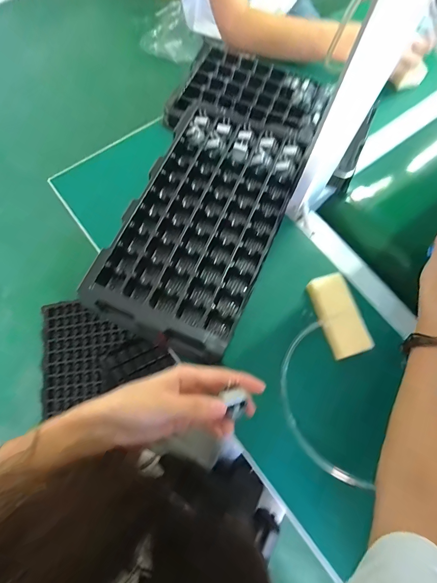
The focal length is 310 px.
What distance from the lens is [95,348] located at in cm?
100.8

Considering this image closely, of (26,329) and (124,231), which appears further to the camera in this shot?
(26,329)

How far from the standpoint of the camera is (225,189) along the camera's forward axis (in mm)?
463

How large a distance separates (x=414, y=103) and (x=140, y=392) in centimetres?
73.6

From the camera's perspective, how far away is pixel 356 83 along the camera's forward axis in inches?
13.33

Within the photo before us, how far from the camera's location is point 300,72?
608 mm

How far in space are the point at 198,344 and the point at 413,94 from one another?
2.183 ft

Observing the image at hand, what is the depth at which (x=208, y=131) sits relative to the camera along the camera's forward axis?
487mm

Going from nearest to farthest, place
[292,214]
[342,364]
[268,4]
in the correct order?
[342,364], [292,214], [268,4]

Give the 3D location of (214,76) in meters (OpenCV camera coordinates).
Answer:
(-0.008, -0.426, 0.617)

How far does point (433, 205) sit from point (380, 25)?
58.3cm

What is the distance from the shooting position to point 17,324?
174.6cm

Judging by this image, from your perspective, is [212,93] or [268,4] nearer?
[212,93]

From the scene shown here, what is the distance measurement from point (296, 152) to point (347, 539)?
1.662ft

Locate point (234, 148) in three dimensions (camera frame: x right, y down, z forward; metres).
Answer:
(0.024, -0.220, 0.480)

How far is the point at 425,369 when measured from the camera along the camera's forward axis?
0.38 meters

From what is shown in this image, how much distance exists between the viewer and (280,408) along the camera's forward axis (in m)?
0.45

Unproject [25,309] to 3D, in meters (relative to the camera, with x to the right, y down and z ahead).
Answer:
(-1.092, 0.099, 1.764)

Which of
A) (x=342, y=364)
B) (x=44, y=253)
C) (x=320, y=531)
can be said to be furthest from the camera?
(x=44, y=253)

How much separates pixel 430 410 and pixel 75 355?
3.185 ft

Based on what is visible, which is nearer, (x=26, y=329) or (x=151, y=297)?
(x=151, y=297)

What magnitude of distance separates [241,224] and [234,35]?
47.9 centimetres

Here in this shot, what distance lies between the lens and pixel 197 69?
613 mm
